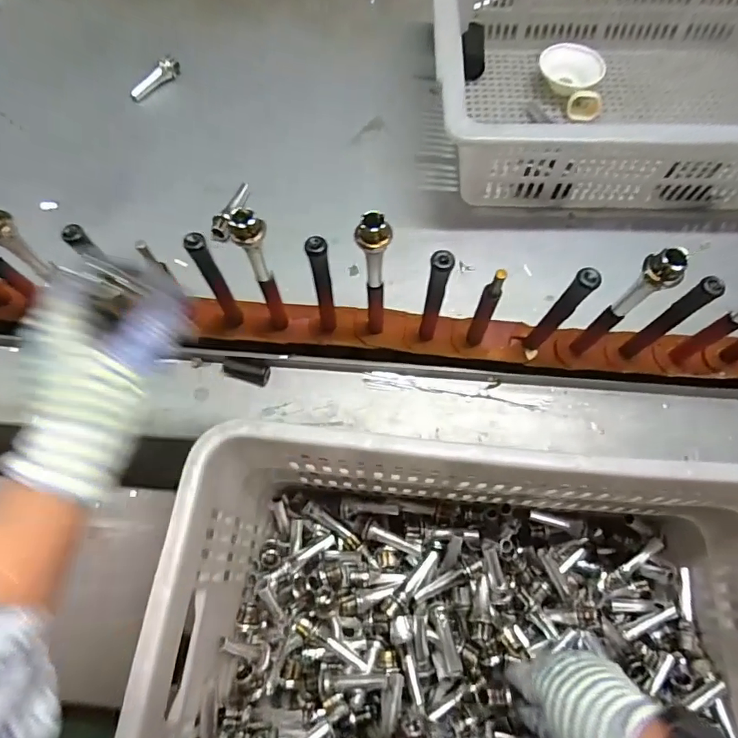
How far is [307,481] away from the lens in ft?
1.81

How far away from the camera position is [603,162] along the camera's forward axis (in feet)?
1.82

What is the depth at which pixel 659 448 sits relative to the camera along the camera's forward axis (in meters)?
0.50

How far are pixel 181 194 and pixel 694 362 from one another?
65.0 cm

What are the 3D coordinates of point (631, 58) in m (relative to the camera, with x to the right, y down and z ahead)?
(0.433, -0.513, 0.808)

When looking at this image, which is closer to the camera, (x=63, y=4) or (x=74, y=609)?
(x=74, y=609)

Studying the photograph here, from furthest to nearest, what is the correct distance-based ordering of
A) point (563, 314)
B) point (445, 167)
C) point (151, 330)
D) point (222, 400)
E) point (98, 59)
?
1. point (98, 59)
2. point (445, 167)
3. point (222, 400)
4. point (563, 314)
5. point (151, 330)

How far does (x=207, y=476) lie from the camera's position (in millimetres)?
382

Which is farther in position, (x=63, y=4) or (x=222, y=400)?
(x=63, y=4)

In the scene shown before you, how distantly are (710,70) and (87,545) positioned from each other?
3.846 ft

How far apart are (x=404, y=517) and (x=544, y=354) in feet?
0.82

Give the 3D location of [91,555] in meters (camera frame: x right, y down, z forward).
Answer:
(-0.363, 0.244, 0.640)

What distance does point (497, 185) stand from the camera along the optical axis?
596 millimetres

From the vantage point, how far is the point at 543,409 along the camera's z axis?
20.06 inches

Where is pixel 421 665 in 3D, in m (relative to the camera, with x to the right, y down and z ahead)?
(0.055, 0.315, 0.519)

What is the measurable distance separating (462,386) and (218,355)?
0.26 m

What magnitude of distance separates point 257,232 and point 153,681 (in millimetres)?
324

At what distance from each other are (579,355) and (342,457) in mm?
269

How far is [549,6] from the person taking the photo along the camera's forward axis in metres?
0.73

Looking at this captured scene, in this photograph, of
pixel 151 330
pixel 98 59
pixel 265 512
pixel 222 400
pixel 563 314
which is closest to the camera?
pixel 151 330

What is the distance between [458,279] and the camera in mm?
589

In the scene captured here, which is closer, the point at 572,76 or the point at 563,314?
the point at 563,314

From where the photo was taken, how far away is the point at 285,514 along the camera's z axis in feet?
1.86
